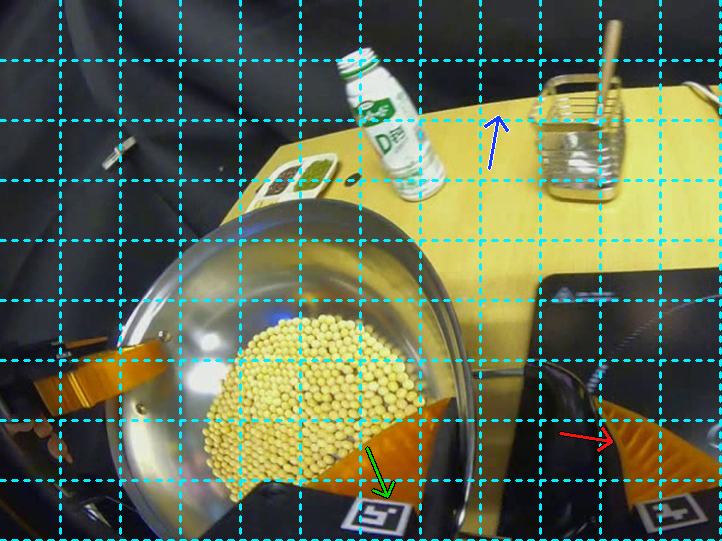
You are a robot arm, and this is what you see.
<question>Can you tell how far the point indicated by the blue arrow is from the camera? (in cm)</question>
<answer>49.8</answer>
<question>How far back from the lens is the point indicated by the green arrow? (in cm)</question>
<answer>8.3</answer>
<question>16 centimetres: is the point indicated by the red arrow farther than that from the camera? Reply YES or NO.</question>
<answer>NO.</answer>
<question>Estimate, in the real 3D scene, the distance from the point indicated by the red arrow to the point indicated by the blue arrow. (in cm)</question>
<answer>53.0</answer>
